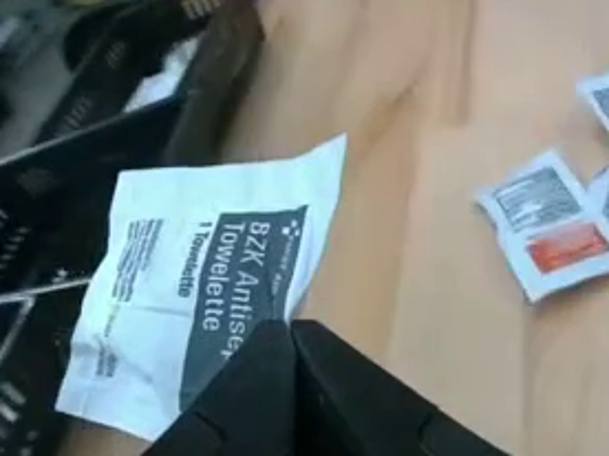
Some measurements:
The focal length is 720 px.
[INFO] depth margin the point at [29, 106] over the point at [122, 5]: 291 centimeters
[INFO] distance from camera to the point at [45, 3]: 447 centimeters
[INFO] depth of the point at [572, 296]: 22 centimeters
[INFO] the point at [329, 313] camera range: 27 centimeters
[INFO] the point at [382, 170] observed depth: 31 centimeters
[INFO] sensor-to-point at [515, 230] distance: 25 centimeters
